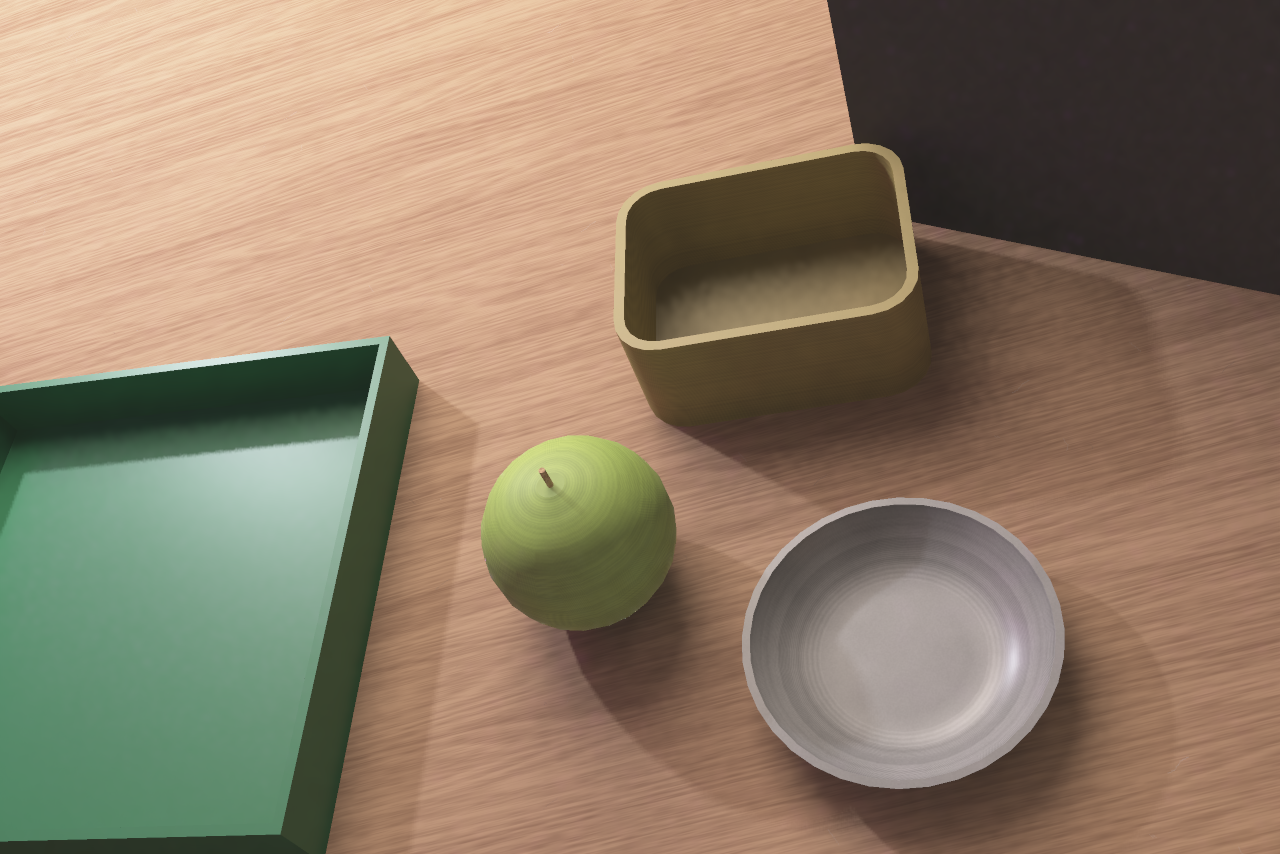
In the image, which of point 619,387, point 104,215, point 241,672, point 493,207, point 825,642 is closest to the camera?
point 825,642

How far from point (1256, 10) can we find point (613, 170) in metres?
0.331

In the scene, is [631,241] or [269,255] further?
[269,255]

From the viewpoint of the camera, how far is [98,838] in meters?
0.502

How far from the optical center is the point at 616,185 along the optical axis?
26.82 inches

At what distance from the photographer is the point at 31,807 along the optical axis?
55.7 centimetres

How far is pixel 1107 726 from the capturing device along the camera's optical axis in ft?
1.506

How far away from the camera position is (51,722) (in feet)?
1.900

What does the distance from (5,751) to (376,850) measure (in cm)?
19.0

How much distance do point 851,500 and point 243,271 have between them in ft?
1.218

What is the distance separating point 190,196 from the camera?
77.4 cm

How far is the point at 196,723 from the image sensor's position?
1.832ft

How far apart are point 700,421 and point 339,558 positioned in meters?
0.163

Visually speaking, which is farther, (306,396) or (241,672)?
(306,396)

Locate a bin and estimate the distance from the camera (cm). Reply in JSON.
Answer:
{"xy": [767, 273], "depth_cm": 61.5}

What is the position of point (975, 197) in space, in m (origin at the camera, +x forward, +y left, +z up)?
(0.579, -0.146, 0.100)

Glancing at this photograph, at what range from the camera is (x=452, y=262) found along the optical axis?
68.2cm

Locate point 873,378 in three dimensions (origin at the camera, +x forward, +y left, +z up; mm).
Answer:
(552, -97, 20)
